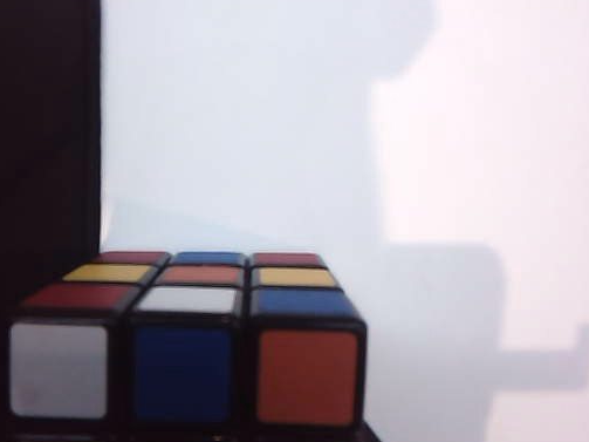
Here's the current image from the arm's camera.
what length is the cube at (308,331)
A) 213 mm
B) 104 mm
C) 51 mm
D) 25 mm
D)
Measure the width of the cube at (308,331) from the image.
17 mm
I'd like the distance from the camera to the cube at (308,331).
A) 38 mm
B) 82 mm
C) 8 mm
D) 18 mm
B)
